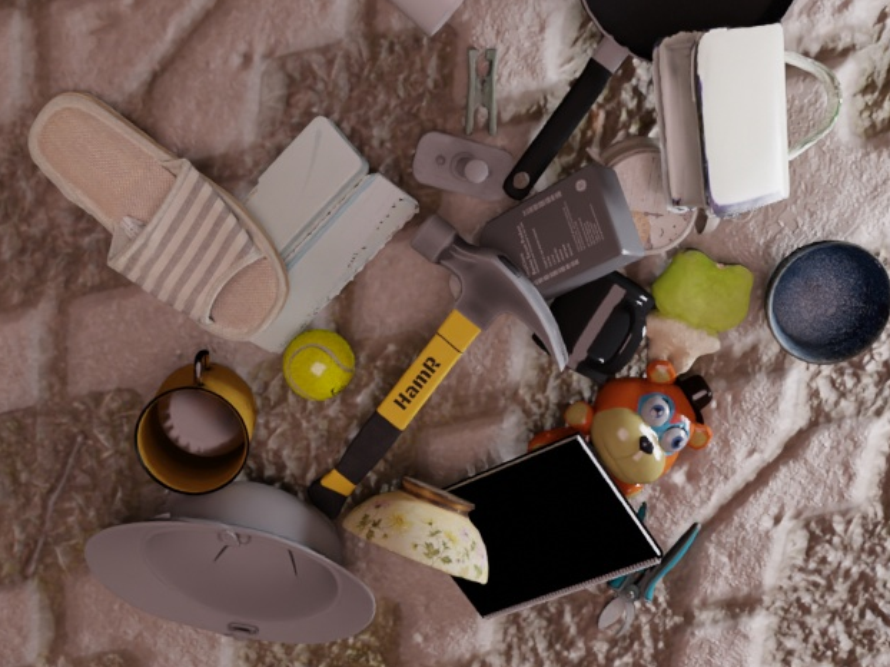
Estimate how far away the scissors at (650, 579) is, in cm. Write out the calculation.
Opposite edges: (696, 522), (599, 629)
Real size across the view ≈ 14.4 cm
Size in the image = √((696 − 599)² + (629 − 522)²) = 144 px
Focal length ≈ 1310 px
Depth = focal length × real size / size in the image = 1310 × 14.4 / 144 = 131.0 cm
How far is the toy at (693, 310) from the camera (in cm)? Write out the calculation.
Opposite edges: (687, 249), (687, 371)
Real size across the view ≈ 11.3 cm
Size in the image = 371 − 249 = 122 px
Depth = focal length × real size / size in the image = 1310 × 11.3 / 122 = 121.3 cm
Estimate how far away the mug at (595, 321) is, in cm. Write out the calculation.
Opposite edges: (563, 339), (654, 302)
Real size across the view ≈ 8.7 cm
Size in the image = √((654 − 563)² + (339 − 302)²) = 98 px
Depth = focal length × real size / size in the image = 1310 × 8.7 / 98 = 116.3 cm
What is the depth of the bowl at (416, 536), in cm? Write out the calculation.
Opposite edges: (346, 515), (488, 573)
Real size across the view ≈ 14.1 cm
Size in the image = √((488 − 346)² + (573 − 515)²) = 153 px
Depth = focal length × real size / size in the image = 1310 × 14.1 / 153 = 120.7 cm
